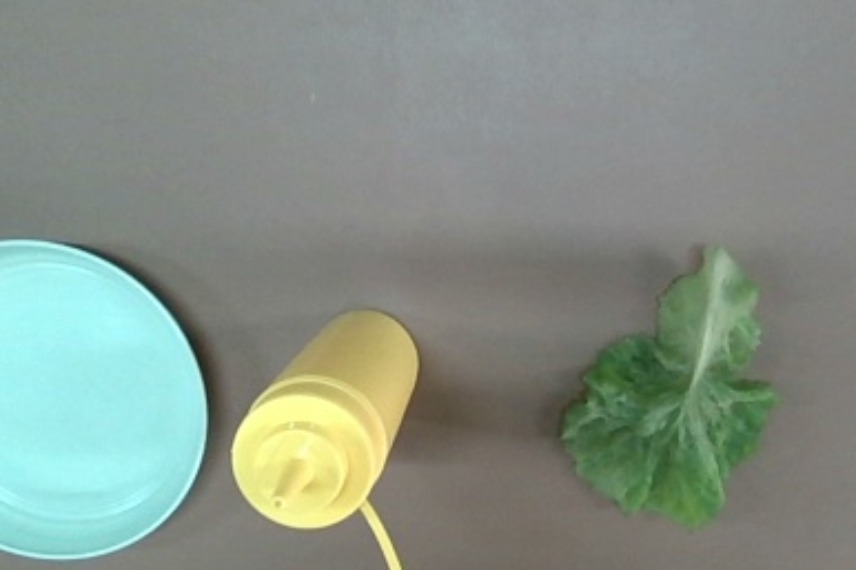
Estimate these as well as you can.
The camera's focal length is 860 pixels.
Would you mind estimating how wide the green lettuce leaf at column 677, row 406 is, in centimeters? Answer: about 10.7 cm
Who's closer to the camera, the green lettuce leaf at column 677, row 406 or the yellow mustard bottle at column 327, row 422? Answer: the yellow mustard bottle
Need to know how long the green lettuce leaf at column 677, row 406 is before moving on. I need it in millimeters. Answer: about 160 mm
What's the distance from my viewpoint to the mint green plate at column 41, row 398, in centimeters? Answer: about 52.7 cm
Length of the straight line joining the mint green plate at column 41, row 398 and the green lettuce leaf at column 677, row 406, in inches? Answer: about 15.3 in
